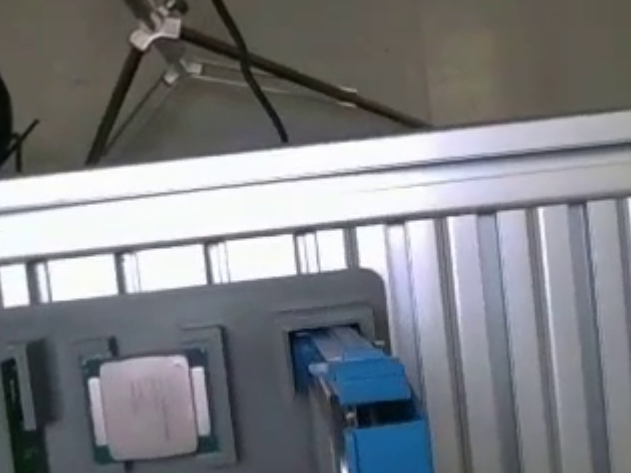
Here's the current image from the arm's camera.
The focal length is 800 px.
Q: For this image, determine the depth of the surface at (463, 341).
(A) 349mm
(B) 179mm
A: (A) 349mm
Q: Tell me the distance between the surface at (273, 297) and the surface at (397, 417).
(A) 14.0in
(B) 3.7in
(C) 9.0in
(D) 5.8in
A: (D) 5.8in
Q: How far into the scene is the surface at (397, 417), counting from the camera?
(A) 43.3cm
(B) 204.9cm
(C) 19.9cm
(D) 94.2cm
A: (C) 19.9cm
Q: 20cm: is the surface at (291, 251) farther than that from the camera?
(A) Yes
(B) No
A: (A) Yes
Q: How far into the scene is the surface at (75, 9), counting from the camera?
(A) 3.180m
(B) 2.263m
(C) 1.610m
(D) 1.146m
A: (D) 1.146m
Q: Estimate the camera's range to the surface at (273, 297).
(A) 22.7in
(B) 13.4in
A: (B) 13.4in
